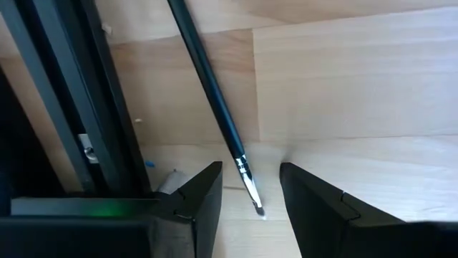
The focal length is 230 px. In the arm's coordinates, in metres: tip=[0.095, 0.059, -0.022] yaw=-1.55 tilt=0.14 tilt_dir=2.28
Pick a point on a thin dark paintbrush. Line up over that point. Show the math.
Thin dark paintbrush: pixel (214, 100)
Spot straight below the gripper: (252, 171)
Error right in the image ≈ -0.016 m
Error up in the image ≈ 0.036 m
Image right, in the arm's axes = (cos(yaw), sin(yaw)) = (cos(-1.55), sin(-1.55)) = (0.021, -1.000)
Image up, in the arm's axes = (-sin(yaw), cos(yaw)) = (1.000, 0.021)
Move = error right · image right + error up · image up = -0.016 · (0.021, -1.000) + 0.036 · (1.000, 0.021) = (0.036, 0.017) m
Goal = tip + move = (0.095, 0.059) + (0.036, 0.017) = (0.131, 0.076) m
Distance to move = √(0.036² + 0.017²) = 0.040 m
Lined up to begin with (within 0.02 m)? 0.040 ≥ 0.02, so no
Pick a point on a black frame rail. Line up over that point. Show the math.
Black frame rail: pixel (79, 107)
Spot straight below the gripper: (252, 171)
Error right in the image ≈ -0.062 m
Error up in the image ≈ 0.036 m
Image right, in the arm's axes = (cos(yaw), sin(yaw)) = (cos(-1.55), sin(-1.55)) = (0.021, -1.000)
Image up, in the arm's axes = (-sin(yaw), cos(yaw)) = (1.000, 0.021)
Move = error right · image right + error up · image up = -0.062 · (0.021, -1.000) + 0.036 · (1.000, 0.021) = (0.035, 0.063) m
Goal = tip + move = (0.095, 0.059) + (0.035, 0.063) = (0.130, 0.122) m
Distance to move = √(0.035² + 0.063²) = 0.072 m
Lined up to begin with (within 0.02 m)? 0.072 ≥ 0.02, so no
